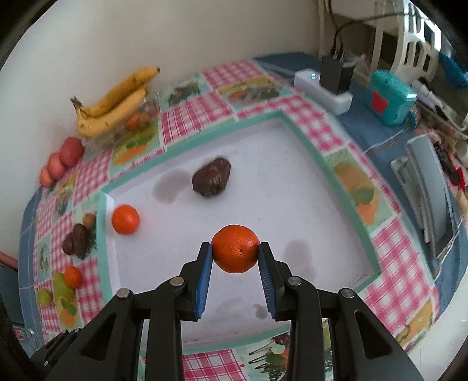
How long does the wrinkled brown date @ 210,179 measure from end to end? Round it.
=> Roughly 2 in.
how wide is the wrinkled brown date @ 210,179, more than 3 in? Yes or no?
=> No.
Please report the distance between the lens and the wrinkled brown date @ 210,179. Round it.
=> Roughly 7 in.
Find the distance between the white tray @ 278,193 and the camera. Round it.
=> Roughly 8 in.
